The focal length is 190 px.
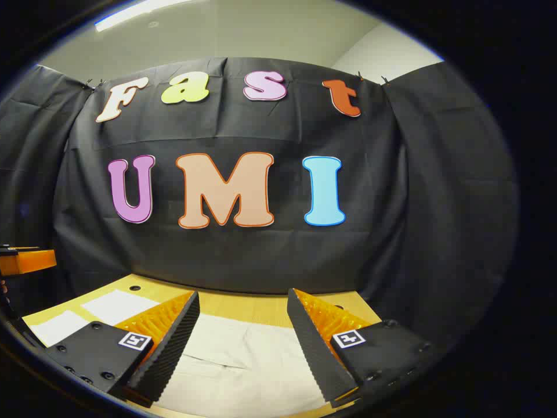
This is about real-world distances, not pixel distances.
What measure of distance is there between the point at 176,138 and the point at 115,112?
56.5 centimetres

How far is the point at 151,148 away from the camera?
0.628m

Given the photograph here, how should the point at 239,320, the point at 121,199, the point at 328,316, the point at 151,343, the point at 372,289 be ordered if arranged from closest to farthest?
the point at 151,343
the point at 328,316
the point at 239,320
the point at 121,199
the point at 372,289

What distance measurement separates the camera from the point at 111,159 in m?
0.605

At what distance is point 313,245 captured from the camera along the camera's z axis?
2.309ft

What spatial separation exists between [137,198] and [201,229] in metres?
0.336

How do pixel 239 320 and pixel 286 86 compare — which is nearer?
pixel 239 320

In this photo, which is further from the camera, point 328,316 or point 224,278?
point 224,278

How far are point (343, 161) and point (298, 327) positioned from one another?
2.386 ft

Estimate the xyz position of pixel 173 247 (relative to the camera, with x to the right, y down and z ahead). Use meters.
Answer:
(-0.427, 0.179, 0.663)

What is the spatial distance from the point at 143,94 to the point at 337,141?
104.7 cm

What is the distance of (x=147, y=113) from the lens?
0.635 meters

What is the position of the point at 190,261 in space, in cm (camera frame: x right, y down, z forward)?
(-35.4, 24.8, 67.6)

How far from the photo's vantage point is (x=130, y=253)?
0.640 meters

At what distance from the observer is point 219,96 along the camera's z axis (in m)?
0.672

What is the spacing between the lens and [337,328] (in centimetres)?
8.6

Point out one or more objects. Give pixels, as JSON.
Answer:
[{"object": "bright light strip", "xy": [132, 13]}]

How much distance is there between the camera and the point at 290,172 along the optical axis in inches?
27.54
